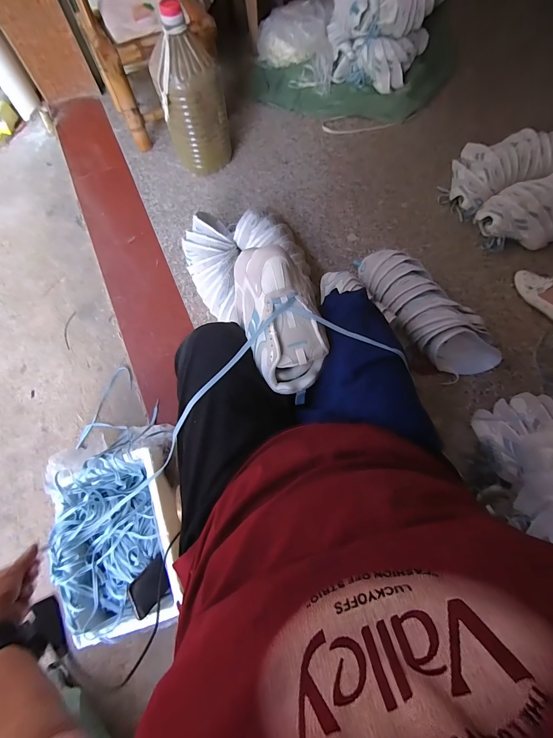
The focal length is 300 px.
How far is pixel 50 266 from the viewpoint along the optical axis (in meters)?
1.047

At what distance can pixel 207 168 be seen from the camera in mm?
1126

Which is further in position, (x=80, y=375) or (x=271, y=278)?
(x=80, y=375)

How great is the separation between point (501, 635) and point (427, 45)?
193.4 cm

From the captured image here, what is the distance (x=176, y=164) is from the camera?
3.763ft

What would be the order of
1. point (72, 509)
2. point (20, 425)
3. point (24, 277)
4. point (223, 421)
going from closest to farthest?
point (223, 421) → point (72, 509) → point (20, 425) → point (24, 277)

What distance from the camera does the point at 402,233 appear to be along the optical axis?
3.532 feet

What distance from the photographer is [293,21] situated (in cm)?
118.5

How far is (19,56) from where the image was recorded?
1080 millimetres

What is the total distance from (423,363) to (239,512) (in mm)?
757

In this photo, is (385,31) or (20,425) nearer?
(20,425)

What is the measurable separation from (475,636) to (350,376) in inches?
11.96

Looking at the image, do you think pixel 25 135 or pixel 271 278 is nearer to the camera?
pixel 271 278

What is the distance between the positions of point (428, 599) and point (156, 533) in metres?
0.644

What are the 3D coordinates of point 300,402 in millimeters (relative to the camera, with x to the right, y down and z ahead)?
(39, 55, 495)

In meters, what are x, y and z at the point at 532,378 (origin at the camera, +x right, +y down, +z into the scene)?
(0.748, 0.028, 0.885)

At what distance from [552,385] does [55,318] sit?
5.133ft

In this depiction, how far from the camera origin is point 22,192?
1118 mm

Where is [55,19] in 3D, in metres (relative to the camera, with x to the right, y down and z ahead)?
(-0.754, -1.190, 1.035)

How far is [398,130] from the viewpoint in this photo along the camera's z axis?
123.0 centimetres

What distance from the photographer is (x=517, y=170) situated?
3.289 ft

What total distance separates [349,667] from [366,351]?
0.345m

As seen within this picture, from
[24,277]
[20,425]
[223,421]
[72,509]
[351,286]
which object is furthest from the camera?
[24,277]
